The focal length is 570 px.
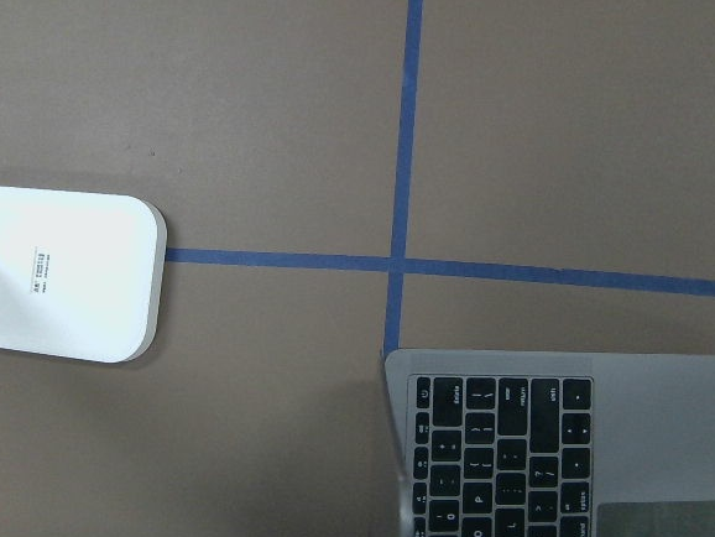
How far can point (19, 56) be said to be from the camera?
450 mm

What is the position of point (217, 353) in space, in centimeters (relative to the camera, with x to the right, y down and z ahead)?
(-10.0, 6.0, 40.6)

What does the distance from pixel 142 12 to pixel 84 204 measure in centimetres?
15.3

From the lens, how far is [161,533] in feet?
1.319

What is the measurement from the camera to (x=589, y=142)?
37.4cm

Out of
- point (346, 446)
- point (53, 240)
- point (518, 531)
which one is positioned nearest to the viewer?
point (518, 531)

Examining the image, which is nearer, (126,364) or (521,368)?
(521,368)

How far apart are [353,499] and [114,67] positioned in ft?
1.186

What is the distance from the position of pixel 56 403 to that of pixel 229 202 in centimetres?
20.0

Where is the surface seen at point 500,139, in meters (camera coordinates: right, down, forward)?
(0.095, -0.086, 0.384)

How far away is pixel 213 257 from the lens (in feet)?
1.350

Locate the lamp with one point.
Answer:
(88, 244)

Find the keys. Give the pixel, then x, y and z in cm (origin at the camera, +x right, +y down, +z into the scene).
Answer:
[510,488], at (9.5, 13.7, 35.7)

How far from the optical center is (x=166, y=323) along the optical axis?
0.413 m

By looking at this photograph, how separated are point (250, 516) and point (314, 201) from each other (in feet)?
0.732

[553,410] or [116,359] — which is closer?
[553,410]

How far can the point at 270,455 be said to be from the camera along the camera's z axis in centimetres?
39.4

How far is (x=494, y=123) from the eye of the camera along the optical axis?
0.385 meters

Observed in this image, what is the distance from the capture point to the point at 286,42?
414 mm
